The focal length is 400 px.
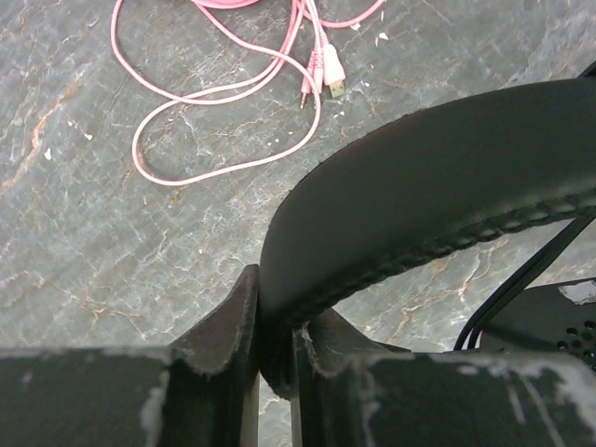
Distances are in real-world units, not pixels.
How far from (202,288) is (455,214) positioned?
32.5 cm

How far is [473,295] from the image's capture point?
0.337m

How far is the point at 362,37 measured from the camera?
344 millimetres

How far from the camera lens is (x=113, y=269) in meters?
0.377

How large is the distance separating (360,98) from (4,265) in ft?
1.265

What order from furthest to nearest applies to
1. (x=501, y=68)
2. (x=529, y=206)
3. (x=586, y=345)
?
(x=501, y=68)
(x=586, y=345)
(x=529, y=206)

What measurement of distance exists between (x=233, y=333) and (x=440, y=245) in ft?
0.141

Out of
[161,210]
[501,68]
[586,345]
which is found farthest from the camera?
[161,210]

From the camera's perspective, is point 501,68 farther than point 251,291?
Yes

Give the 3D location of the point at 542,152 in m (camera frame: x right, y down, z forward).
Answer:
(0.040, -0.012, 0.067)

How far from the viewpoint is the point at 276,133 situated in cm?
35.5

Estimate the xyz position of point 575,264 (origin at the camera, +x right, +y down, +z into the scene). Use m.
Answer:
(0.219, 0.032, 0.327)

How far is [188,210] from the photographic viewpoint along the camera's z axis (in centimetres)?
36.6

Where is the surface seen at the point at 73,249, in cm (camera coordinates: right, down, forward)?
(-22.1, 2.5, 38.2)

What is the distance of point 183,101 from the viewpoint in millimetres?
359

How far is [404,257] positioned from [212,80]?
1.090 ft

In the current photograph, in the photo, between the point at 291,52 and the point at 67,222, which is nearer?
the point at 291,52

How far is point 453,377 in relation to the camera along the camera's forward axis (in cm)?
3.4

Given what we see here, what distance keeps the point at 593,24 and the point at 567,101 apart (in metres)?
0.340

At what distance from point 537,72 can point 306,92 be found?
185mm

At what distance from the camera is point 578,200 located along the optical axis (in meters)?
0.063

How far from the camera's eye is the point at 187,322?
0.369m

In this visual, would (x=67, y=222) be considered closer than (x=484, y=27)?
No
